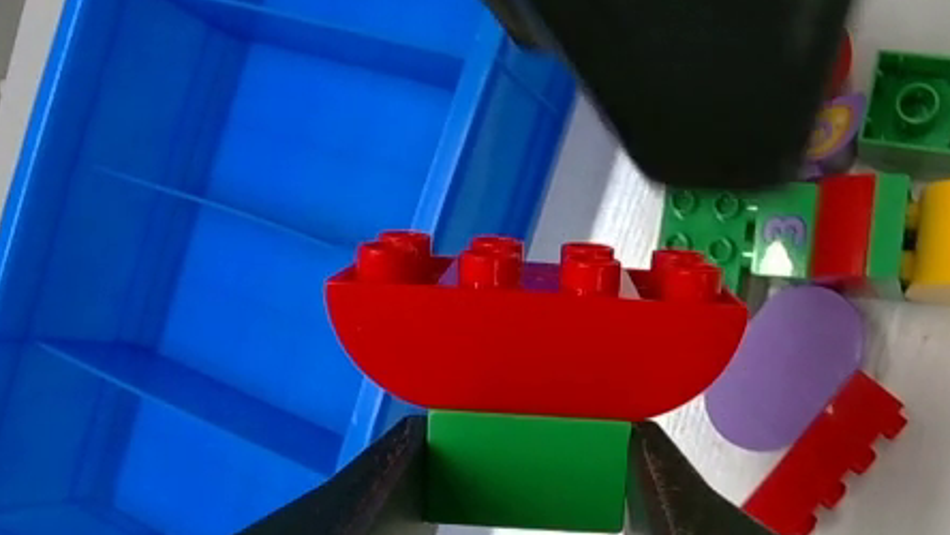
Prompt: depth of the small purple brick at (801, 347)
(Unit: cm) Reply in plain English.
Response: In this image, the depth of the small purple brick at (801, 347) is roughly 29.0 cm.

Prompt: What's the physical length of the red curved lego at (478, 330) (cm)? Reply in plain English.
Response: Measured end to end, the red curved lego at (478, 330) is approximately 6.1 cm.

Prompt: For my depth test, please say which of the red curved lego at (478, 330) and the green lego at (921, 90) is the farther object. Reply in plain English.
Response: Checking the red curved lego at (478, 330) against the green lego at (921, 90), the farther from the camera turns out to be the green lego.

Prompt: Say the depth of the green brick at (501, 469). (Unit: cm) Reply in plain English.
Response: From the viewpoint of this photo, the green brick at (501, 469) is 13.2 cm away.

